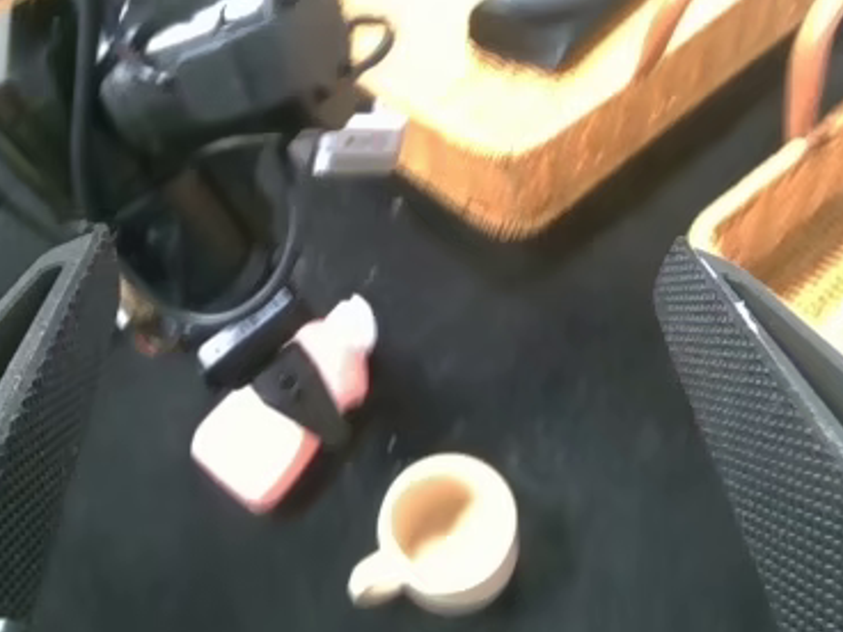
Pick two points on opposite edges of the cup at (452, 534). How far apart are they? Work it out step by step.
Real size ≈ 5.8 cm
Edges: (378, 526), (517, 541)
Apparent size = √((517 − 378)² + (541 − 526)²) = 140 px
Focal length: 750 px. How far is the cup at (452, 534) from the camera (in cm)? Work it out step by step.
Depth = focal length × real size / apparent size = 750 × 5.8 / 140 = 31.1 cm
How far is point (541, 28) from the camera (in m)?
0.493
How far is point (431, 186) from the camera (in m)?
0.473
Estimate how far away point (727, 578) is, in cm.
30.1
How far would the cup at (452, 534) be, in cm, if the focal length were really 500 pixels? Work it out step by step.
Depth = focal length × real size / apparent size = 500 × 5.8 / 140 = 20.7 cm
